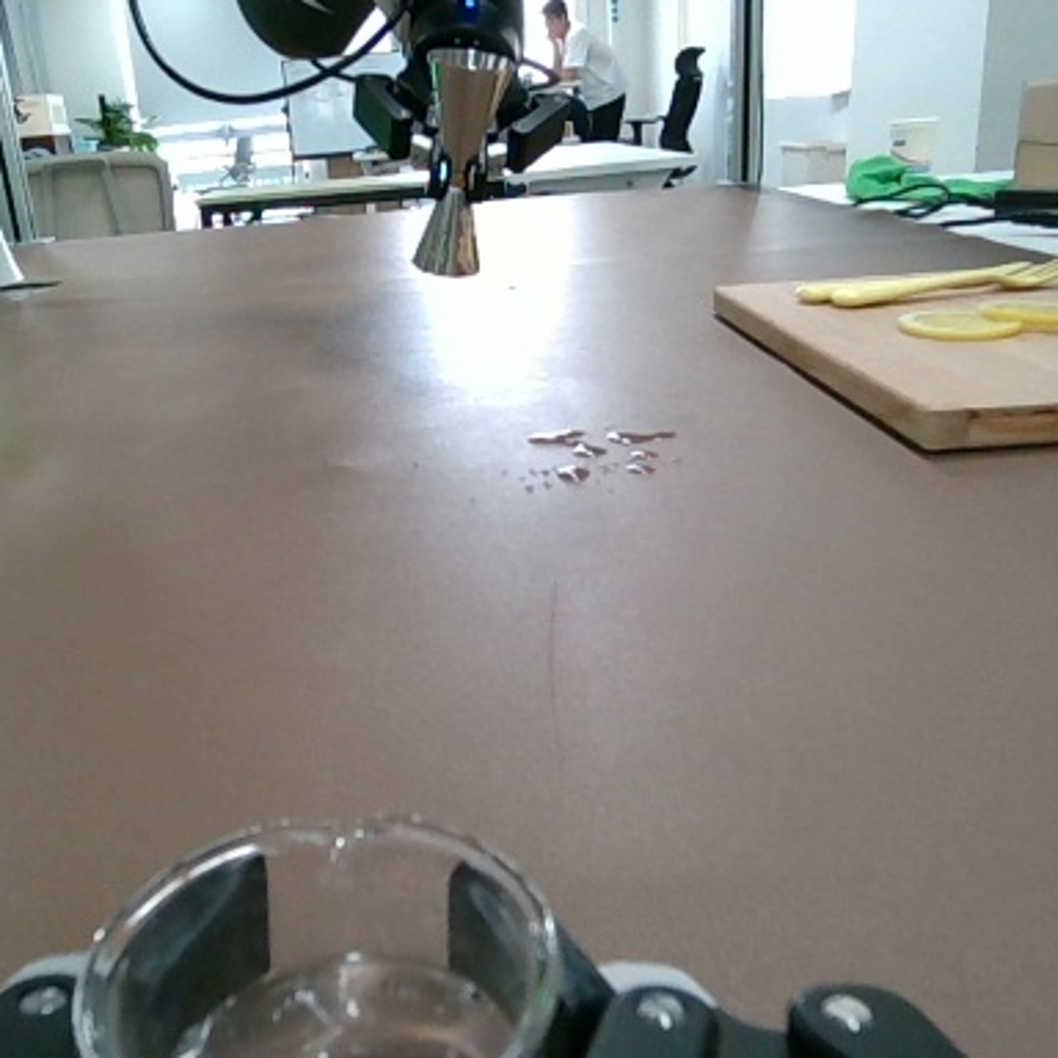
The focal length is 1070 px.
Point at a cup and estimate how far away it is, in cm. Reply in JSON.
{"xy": [318, 976], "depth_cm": 14.1}
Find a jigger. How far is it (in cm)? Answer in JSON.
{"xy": [458, 158], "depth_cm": 59.2}
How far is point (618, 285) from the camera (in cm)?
87.1
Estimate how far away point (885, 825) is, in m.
0.211
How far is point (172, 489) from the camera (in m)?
0.451
